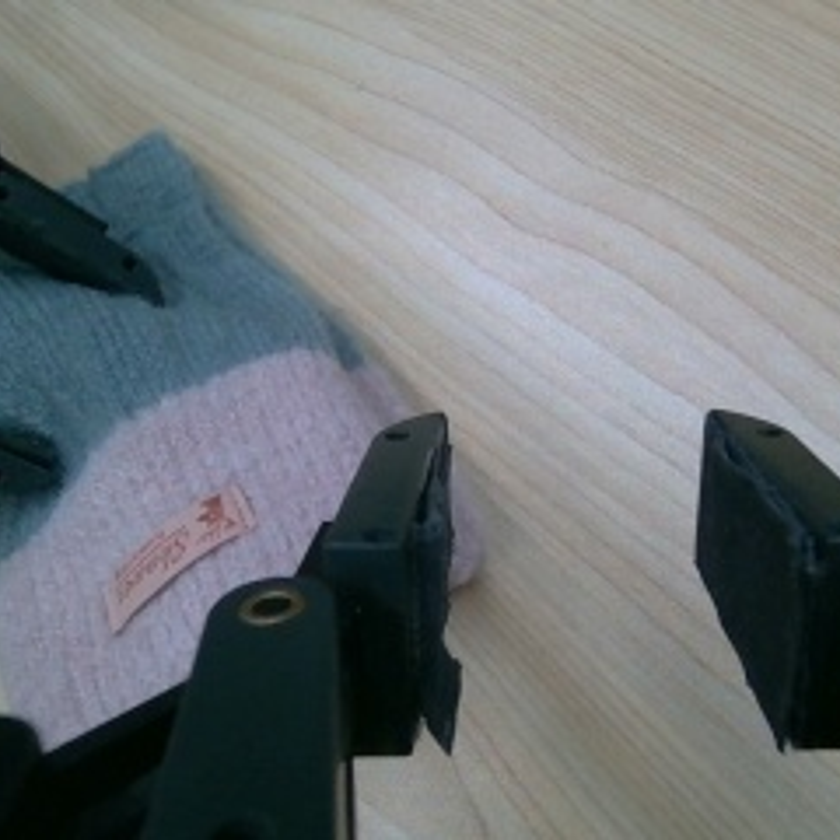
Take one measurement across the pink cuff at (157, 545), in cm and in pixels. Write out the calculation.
True span ≈ 9.3 cm
Opposite edges: (6, 692), (340, 368)
Span in pixels = √((340 - 6)² + (692 - 368)²) = 465 px
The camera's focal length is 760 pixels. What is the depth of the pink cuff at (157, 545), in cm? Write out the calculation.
Depth = focal length × true span / span in pixels = 760 × 9.3 / 465 = 15.2 cm
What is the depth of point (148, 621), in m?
0.141
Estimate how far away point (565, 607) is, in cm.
16.0
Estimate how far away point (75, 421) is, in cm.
17.2
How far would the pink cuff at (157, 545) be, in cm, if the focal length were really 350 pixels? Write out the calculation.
Depth = focal length × true span / span in pixels = 350 × 9.3 / 465 = 7.0 cm
